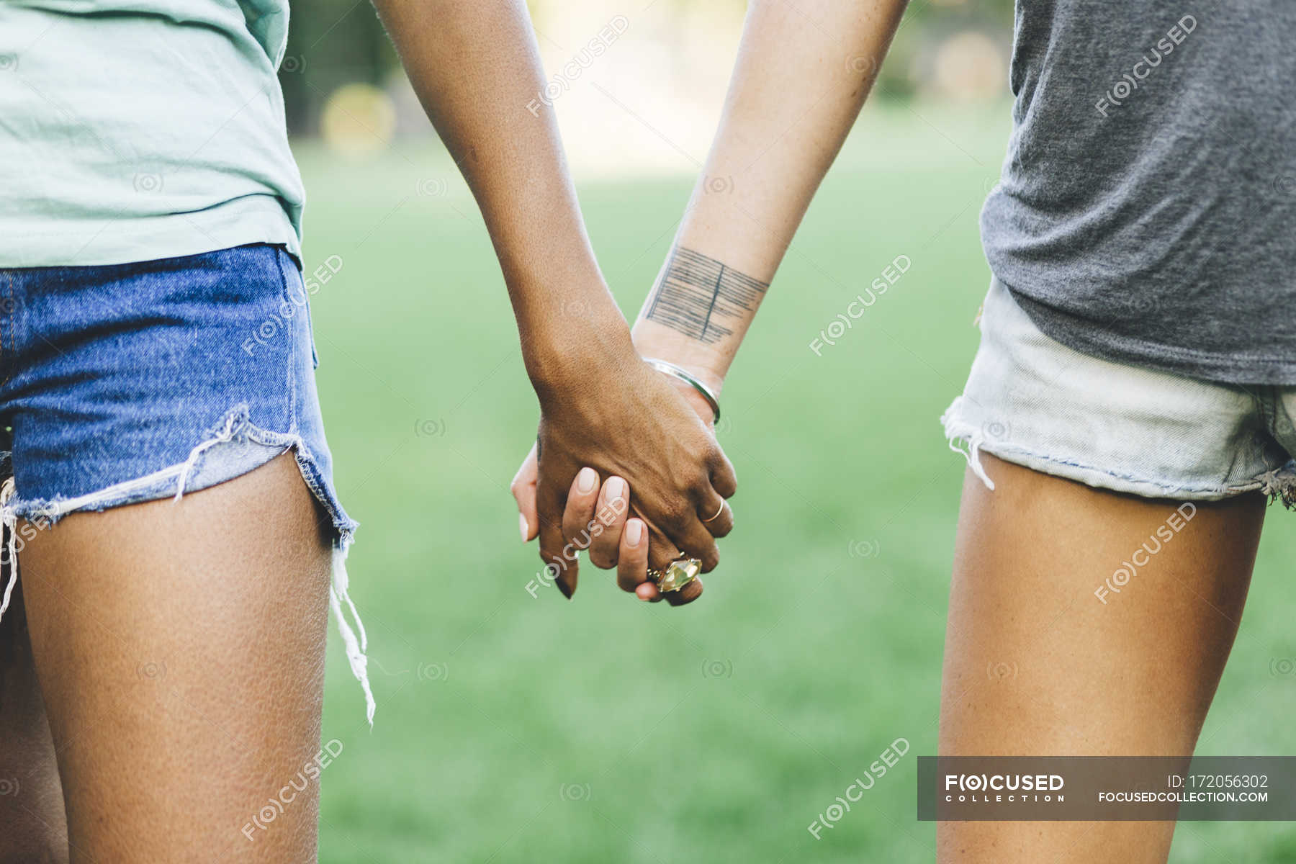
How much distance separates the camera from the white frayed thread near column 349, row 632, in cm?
93.1 centimeters
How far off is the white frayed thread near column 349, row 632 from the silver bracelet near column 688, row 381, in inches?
11.3 inches
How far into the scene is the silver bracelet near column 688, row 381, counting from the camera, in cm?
112.9 centimeters
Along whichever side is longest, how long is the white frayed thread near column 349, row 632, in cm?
8.7 centimeters
